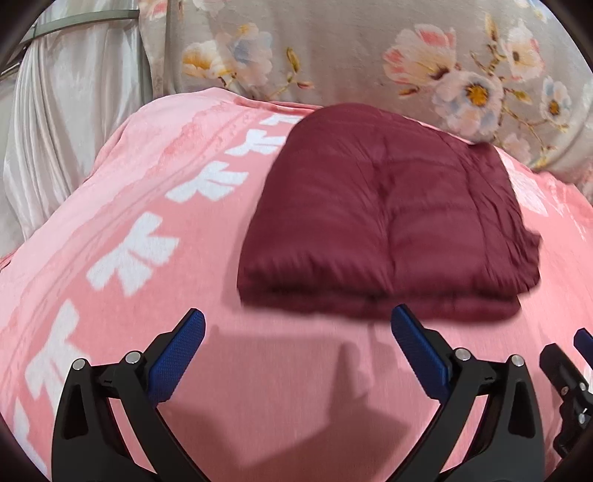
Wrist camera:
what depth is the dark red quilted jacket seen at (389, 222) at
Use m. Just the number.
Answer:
0.134
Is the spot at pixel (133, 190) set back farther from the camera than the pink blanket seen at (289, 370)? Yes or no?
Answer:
Yes.
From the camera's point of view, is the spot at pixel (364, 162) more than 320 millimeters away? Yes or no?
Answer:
No.
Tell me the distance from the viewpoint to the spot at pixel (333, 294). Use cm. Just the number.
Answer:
14.2
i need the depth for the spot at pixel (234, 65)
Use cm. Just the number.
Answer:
46.4
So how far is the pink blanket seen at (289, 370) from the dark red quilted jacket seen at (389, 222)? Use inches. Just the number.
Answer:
4.4
